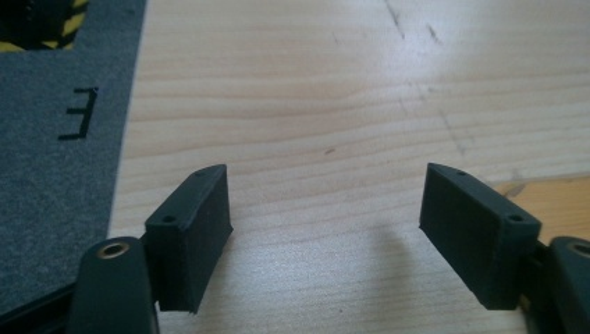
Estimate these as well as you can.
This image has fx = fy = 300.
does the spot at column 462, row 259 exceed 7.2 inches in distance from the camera Nope
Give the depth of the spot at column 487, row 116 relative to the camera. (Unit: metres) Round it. Around 0.15 metres.
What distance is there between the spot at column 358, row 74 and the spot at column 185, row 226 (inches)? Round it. Looks like 5 inches.
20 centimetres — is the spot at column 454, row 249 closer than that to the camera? Yep
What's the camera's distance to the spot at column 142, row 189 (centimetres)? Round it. About 12 centimetres.
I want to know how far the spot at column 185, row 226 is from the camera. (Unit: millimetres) The camera is 63 millimetres from the spot at column 185, row 226.
